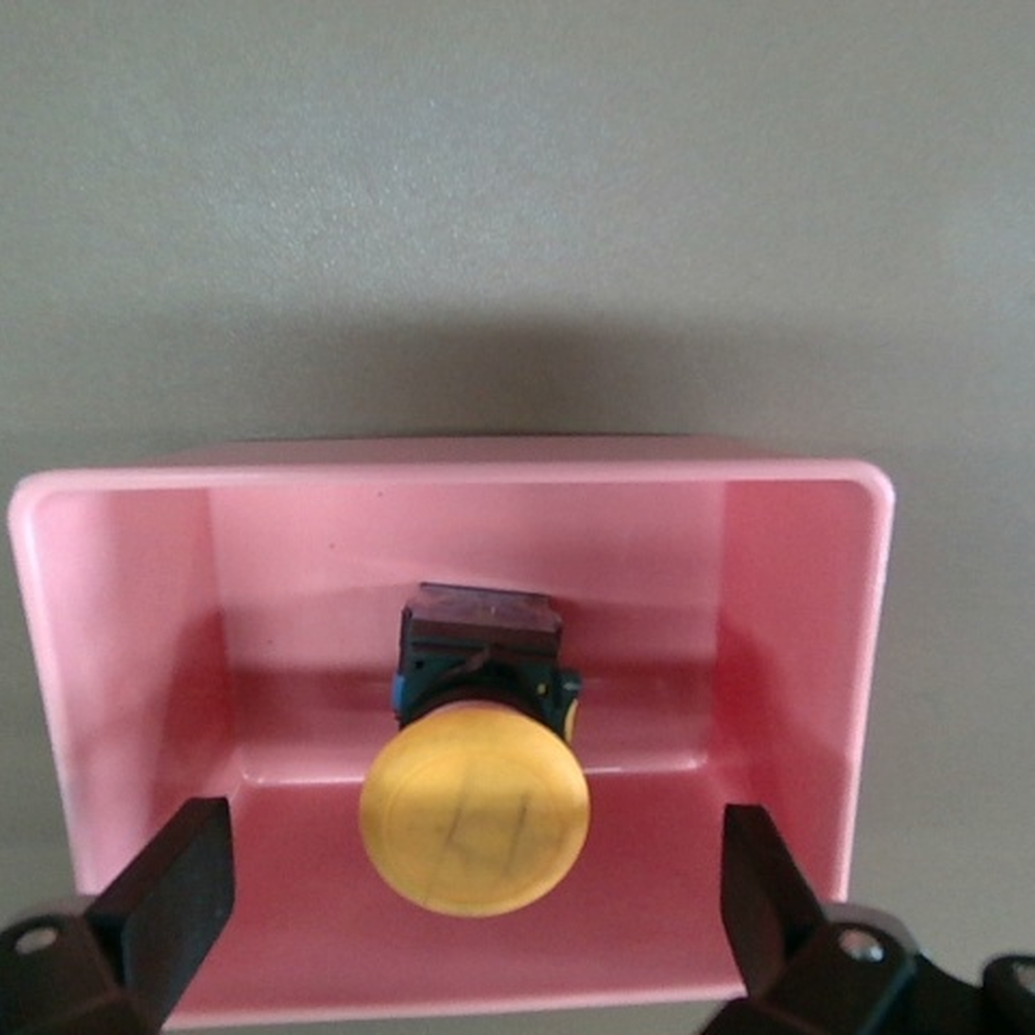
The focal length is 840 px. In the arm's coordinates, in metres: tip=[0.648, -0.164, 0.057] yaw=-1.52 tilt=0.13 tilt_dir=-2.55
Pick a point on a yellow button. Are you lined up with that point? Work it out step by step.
Yellow button: at (473, 816)
Where the gripper would land: (485, 824)
Error right in the picture ≈ -0.001 m
Error up in the picture ≈ 0.016 m
Picture right, in the arm's axes = (cos(yaw), sin(yaw)) = (cos(-1.52), sin(-1.52)) = (0.051, -0.999)
Picture up, in the arm's axes = (-sin(yaw), cos(yaw)) = (0.999, 0.051)
Move = error right × picture right + error up × picture up = -0.001 × (0.051, -0.999) + 0.016 × (0.999, 0.051) = (0.016, 0.002) m
Target = tip + move = (0.648, -0.164) + (0.016, 0.002) = (0.664, -0.162) m
Distance to move = √(0.016² + 0.002²) = 0.016 m
Lined up (within 0.02 m)? 0.016 < 0.02, so yes
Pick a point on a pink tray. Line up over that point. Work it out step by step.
Pink tray: at (113, 647)
Where the gripper would land: (485, 824)
Error right in the picture ≈ -0.067 m
Error up in the picture ≈ 0.038 m
Picture right, in the arm's axes = (cos(yaw), sin(yaw)) = (cos(-1.52), sin(-1.52)) = (0.051, -0.999)
Picture up, in the arm's axes = (-sin(yaw), cos(yaw)) = (0.999, 0.051)
Move = error right × picture right + error up × picture up = -0.067 × (0.051, -0.999) + 0.038 × (0.999, 0.051) = (0.035, 0.069) m
Target = tip + move = (0.648, -0.164) + (0.035, 0.069) = (0.683, -0.095) m
Distance to move = √(0.035² + 0.069²) = 0.077 m
Lined up already (within 0.02 m)? 0.077 ≥ 0.02, so no
